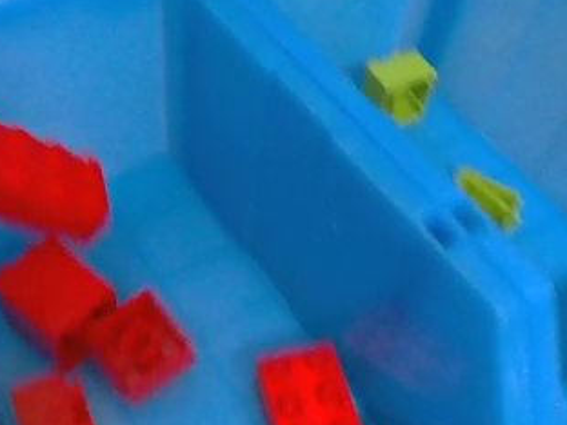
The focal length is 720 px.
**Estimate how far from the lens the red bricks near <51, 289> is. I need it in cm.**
The camera is 27.9 cm from the red bricks near <51, 289>.

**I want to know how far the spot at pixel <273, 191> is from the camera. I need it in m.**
Maybe 0.284 m.

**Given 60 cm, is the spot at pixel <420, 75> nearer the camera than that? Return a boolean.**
True

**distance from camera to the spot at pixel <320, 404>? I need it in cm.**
The depth is 26.9 cm.

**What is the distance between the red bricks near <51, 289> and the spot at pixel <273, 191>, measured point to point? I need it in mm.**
Approximately 96 mm.

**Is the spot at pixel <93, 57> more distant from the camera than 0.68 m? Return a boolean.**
False

